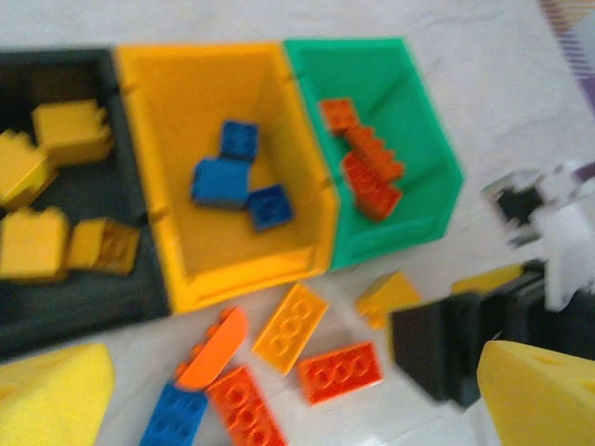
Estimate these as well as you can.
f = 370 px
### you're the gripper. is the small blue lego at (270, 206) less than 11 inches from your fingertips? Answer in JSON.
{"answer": true}

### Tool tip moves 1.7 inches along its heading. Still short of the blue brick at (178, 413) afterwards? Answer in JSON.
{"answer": true}

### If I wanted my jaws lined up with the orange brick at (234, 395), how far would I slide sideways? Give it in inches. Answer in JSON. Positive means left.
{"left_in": 1.6}

